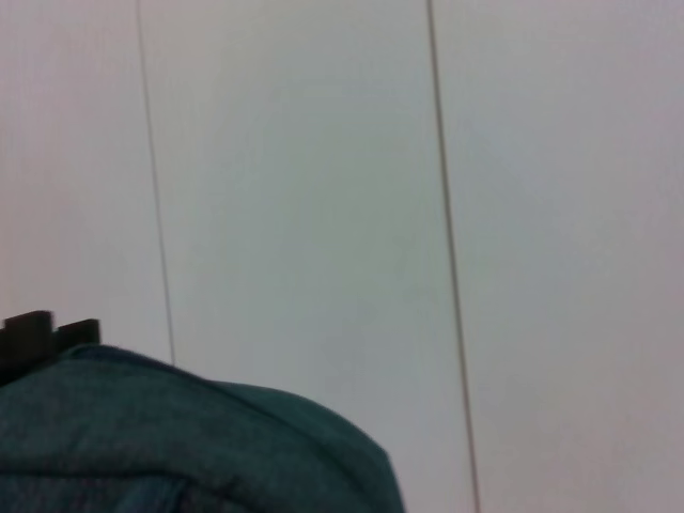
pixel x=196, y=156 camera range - 27.0 in
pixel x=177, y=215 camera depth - 27.9 in
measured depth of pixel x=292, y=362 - 23.8 in
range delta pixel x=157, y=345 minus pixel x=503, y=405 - 10.4 in
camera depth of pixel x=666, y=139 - 16.3 in
